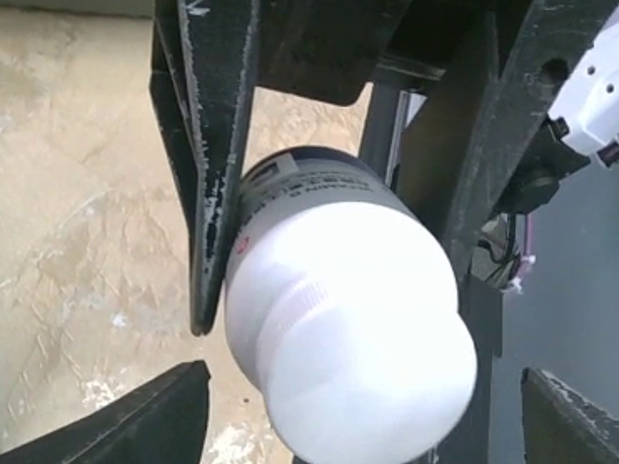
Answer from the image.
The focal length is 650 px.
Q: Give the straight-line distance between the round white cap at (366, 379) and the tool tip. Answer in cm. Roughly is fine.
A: About 4 cm.
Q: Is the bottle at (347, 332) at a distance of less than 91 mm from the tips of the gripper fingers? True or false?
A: True.
